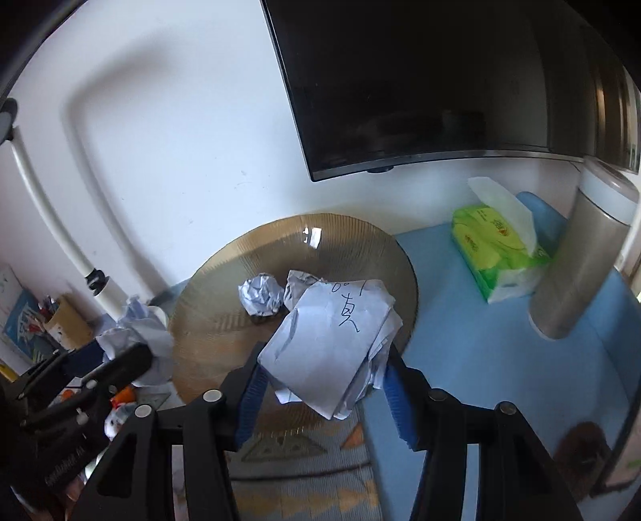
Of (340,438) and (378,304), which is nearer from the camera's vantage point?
(378,304)

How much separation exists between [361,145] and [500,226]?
0.715 feet

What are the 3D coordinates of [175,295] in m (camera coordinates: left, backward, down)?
(0.246, -0.372, 0.019)

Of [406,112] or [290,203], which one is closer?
[406,112]

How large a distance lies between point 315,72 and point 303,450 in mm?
320

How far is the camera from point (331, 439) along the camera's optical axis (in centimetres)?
20.0

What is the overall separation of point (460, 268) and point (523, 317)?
0.112 m

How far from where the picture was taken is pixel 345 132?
0.172 metres

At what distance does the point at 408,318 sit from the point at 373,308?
0.123m

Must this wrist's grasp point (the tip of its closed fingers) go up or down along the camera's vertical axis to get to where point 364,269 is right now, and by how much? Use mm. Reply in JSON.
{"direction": "up", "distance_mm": 53}

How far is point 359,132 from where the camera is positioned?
0.568ft

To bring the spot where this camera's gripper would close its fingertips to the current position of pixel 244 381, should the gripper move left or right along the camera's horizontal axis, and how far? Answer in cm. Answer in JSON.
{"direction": "left", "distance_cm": 2.7}

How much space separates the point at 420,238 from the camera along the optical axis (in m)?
0.355

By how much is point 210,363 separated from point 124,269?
0.268m

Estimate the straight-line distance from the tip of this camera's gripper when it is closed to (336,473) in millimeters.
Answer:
142

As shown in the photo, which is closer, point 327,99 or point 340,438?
point 327,99

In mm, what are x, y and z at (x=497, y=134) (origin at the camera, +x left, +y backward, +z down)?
(-177, -169, -149)

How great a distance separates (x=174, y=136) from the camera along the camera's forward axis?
0.219 m

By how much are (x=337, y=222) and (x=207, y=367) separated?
0.732 feet

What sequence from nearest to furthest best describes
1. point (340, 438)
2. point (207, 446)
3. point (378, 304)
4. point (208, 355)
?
point (207, 446)
point (378, 304)
point (340, 438)
point (208, 355)

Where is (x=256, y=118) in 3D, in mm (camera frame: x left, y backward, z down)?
(70, -224, -183)

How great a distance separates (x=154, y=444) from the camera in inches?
1.82

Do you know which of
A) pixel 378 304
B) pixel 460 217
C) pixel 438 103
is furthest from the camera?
pixel 460 217

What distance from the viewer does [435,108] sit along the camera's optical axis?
15.6cm

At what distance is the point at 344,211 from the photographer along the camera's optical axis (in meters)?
0.324

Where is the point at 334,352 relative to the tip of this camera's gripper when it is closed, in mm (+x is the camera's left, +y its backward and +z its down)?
(-3, 48, -13)

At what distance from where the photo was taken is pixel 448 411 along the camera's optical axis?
58mm
